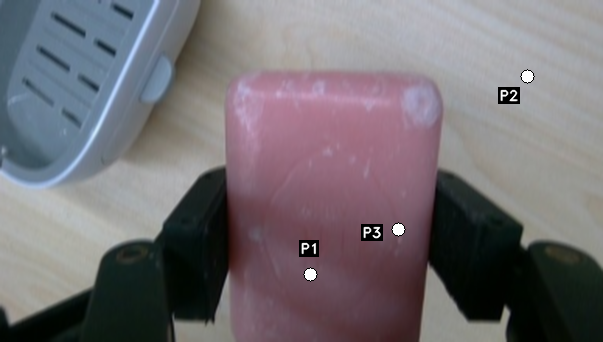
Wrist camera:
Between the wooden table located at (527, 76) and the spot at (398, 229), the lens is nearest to the spot at (398, 229).
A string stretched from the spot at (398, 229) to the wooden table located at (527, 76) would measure 14.1 cm.
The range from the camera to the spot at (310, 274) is 7.7 cm.
